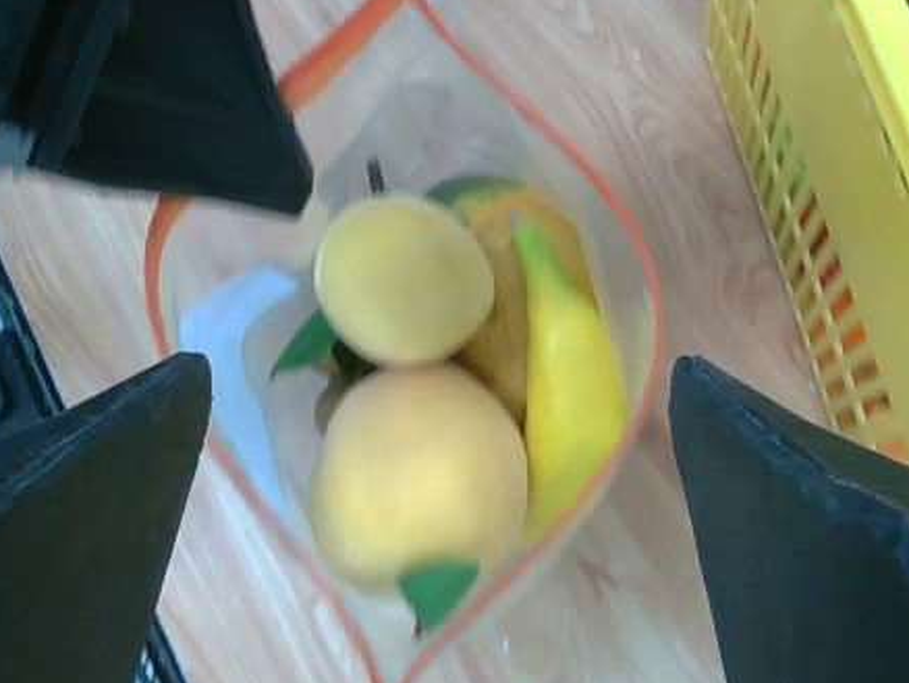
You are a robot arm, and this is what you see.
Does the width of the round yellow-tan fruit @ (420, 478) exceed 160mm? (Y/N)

N

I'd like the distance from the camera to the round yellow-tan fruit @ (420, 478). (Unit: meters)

0.257

